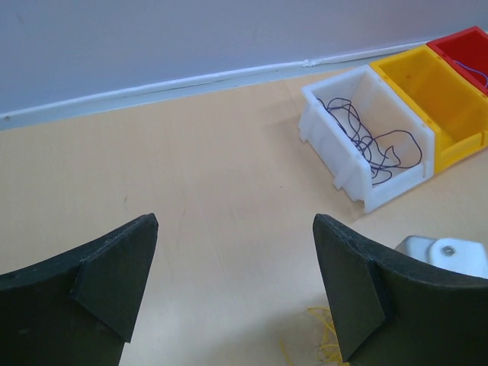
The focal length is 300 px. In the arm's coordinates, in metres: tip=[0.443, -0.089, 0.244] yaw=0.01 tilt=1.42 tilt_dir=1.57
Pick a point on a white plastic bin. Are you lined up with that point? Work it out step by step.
White plastic bin: pixel (383, 112)
Spot straight below the gripper: (228, 300)
Offset right in the picture ≈ 0.216 m
Offset up in the picture ≈ 0.247 m
Picture right, in the arm's axes = (cos(yaw), sin(yaw)) = (cos(0.01), sin(0.01)) = (1.000, 0.010)
Picture up, in the arm's axes = (-sin(yaw), cos(yaw)) = (-0.010, 1.000)
Move = offset right × picture right + offset up × picture up = 0.216 × (1.000, 0.010) + 0.247 × (-0.010, 1.000) = (0.214, 0.249) m
Goal = tip + move = (0.443, -0.089) + (0.214, 0.249) = (0.657, 0.160) m
Distance to move = √(0.214² + 0.249²) = 0.328 m
Lined up (within 0.02 m)? 0.328 ≥ 0.02, so no
